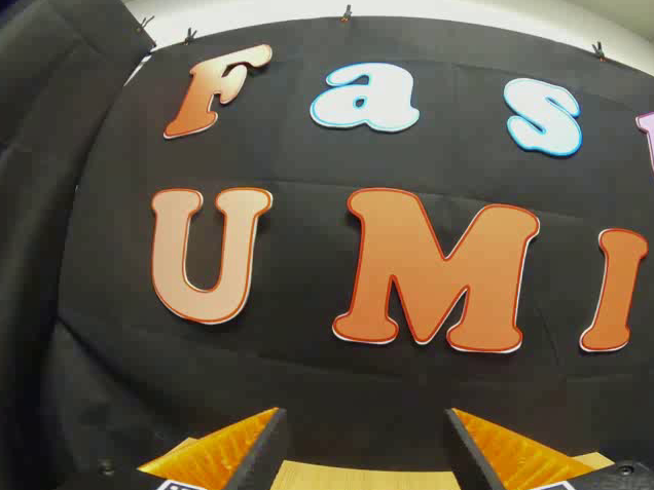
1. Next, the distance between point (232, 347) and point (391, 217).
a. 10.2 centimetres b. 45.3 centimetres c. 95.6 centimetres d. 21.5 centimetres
b
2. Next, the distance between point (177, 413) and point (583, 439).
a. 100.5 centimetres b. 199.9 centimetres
a
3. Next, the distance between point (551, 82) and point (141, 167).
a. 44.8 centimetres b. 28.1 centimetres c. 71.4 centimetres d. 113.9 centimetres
d
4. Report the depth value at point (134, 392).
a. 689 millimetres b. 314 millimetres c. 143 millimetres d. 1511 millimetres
a
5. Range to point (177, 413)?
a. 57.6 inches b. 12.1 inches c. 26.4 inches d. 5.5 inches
c
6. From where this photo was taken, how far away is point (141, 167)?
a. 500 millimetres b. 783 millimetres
b
